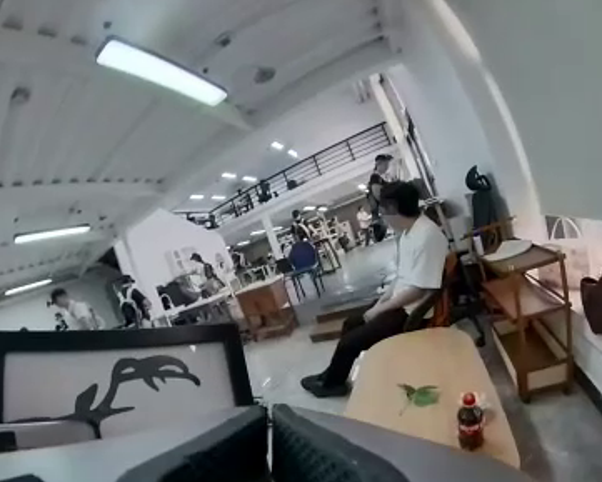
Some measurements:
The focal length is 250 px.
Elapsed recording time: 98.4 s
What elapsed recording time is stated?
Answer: The stated elapsed recording time is 98.4 seconds.
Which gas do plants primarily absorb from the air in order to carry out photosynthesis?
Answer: Plants primarily absorb carbon dioxide for photosynthesis.
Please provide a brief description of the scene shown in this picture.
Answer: The picture shows a tilted, wide-angle view of a large indoor workspace with a railed upper level, several people, and a seated person in a white top beside a wooden table holding a drink bottle and a green leafy item.
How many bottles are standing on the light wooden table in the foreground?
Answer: There is one bottle on the table.
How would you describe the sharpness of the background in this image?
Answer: Soft and somewhat blurry.
What distance is the red-labelled bottle @ (469, 422) from the camera at?
Answer: about 1.5 ft
